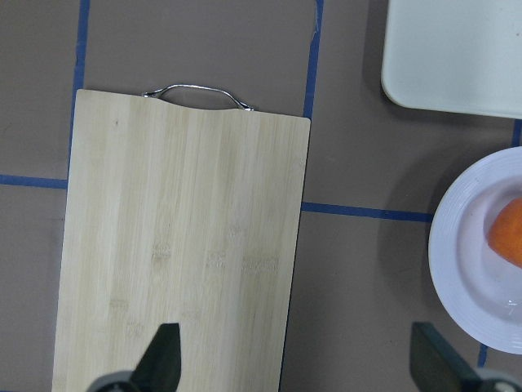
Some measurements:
**What's the forward offset of the orange from the fingertips along the tool axis?**
Roughly 240 mm

**does the gripper need to shift right to line up with the orange**
Yep

**Work out how far the gripper fingertips are from the plate at (477, 285).**
Roughly 356 mm

